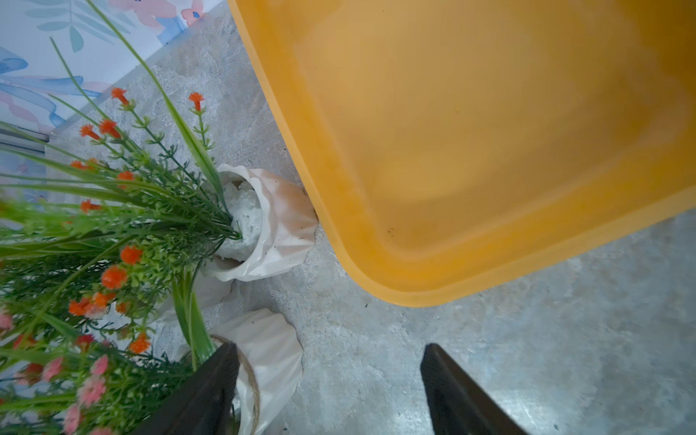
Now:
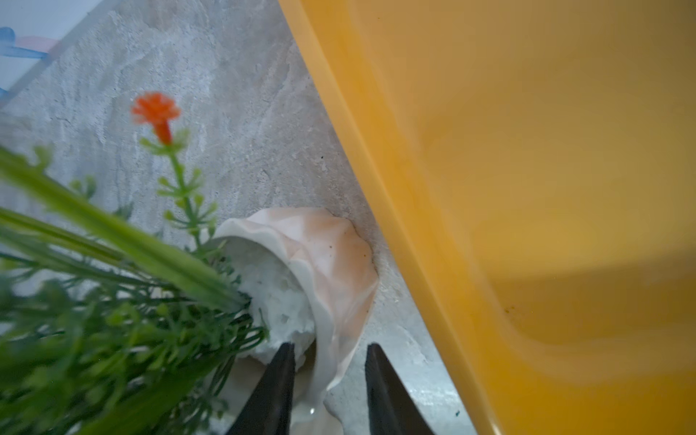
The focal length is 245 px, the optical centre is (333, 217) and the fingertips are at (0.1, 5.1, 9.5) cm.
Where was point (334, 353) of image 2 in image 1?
[270, 229]
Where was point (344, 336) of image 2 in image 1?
[279, 224]
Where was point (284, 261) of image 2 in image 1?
[247, 180]
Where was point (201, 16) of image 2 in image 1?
[213, 68]
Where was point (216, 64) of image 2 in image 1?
[221, 96]
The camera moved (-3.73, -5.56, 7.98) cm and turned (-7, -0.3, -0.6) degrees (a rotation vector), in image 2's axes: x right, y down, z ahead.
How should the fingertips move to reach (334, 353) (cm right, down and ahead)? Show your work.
Same point in image 1: (270, 229)
Lens distortion: small
Corrected for the turn = (270, 229) rotated by (7, 0.3, 0.6) degrees = (271, 198)
Shift in y = 198 - 353 = -155 px
Pixels from centre = 198 - 217 = -19 px
Depth = (focal length * move down - pixels from centre * move ahead) / shift = (245 * (-5.56) - (-19) * 7.98) / (-155) = (-1362.2 - (-151.62)) / (-155) = -1210.58 / (-155) = 7.8 cm
Right of the camera ≈ 0.0 cm
Down from the camera ≈ 4.1 cm
From the fingertips = (right, down, depth) - fingertips = (0.0, 4.1, 7.8) - (0.1, 5.1, 9.5) = (-0.1, -1.0, -1.7) cm
Between the fingers? maybe
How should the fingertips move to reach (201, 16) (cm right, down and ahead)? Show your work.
Same point in image 1: (213, 68)
Lens distortion: small
Corrected for the turn = (213, 68) rotated by (7, 0.3, 0.6) degrees = (206, 23)
Shift in y = 23 - 16 = 7 px, too small to triangulate
Estimated depth ≈ 16.8 cm
Right of the camera ≈ -9.1 cm
Down from the camera ≈ -12.9 cm
From the fingertips = (right, down, depth) - fingertips = (-9.1, -12.9, 16.8) - (0.1, 5.1, 9.5) = (-9.2, -18.0, 7.3) cm
Between the fingers? no
